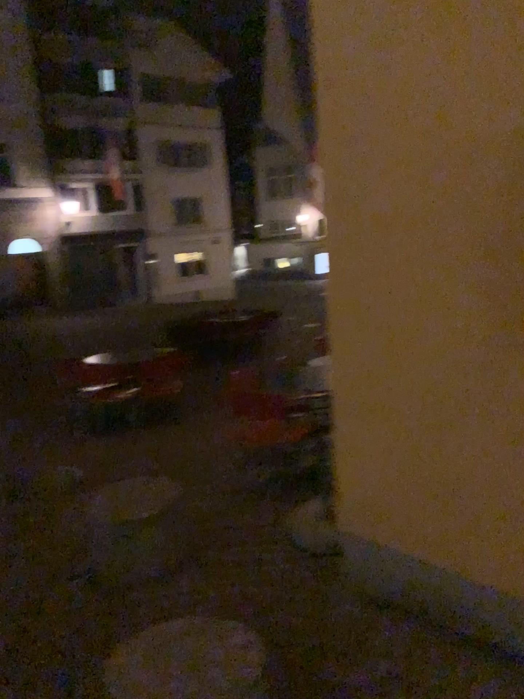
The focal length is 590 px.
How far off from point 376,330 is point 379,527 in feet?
2.79

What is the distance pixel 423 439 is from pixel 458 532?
0.37m

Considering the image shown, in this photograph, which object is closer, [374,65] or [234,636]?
[234,636]

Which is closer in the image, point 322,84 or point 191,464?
point 322,84

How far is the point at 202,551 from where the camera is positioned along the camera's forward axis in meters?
3.24

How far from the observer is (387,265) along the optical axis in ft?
7.26

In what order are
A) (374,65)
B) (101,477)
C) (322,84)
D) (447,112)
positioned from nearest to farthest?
(447,112), (374,65), (322,84), (101,477)

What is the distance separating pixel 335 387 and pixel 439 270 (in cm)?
73

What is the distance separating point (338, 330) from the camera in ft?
8.00

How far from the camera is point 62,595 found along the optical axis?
285 cm

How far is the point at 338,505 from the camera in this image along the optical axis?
2.72 metres

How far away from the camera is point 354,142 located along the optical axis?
86.3 inches

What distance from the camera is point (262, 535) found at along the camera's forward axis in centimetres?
337

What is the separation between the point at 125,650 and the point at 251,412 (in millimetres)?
2316

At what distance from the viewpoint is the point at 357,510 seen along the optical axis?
256cm

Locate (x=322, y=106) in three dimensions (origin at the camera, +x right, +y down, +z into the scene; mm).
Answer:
(238, -913, 2271)

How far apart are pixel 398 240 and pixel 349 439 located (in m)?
0.88

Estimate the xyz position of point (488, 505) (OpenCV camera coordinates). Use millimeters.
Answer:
(818, 586, 2102)

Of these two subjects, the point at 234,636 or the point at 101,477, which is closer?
the point at 234,636

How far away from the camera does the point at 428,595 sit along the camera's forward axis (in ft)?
7.77

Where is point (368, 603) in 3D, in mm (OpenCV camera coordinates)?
(465, 1130, 2529)

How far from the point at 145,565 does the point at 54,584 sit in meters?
0.48

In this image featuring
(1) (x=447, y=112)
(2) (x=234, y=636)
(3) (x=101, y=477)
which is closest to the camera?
(2) (x=234, y=636)
